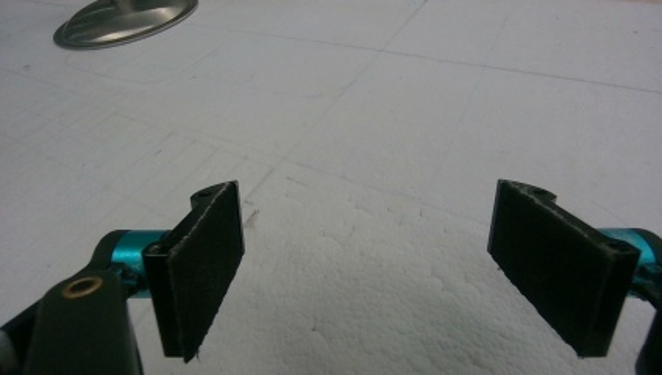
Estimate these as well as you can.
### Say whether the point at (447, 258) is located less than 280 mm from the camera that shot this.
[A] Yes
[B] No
A

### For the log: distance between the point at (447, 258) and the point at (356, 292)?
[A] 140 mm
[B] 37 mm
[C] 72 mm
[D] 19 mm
B

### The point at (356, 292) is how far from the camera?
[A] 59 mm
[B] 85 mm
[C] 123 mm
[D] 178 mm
C

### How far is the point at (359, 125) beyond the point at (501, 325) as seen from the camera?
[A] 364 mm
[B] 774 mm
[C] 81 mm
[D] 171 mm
C

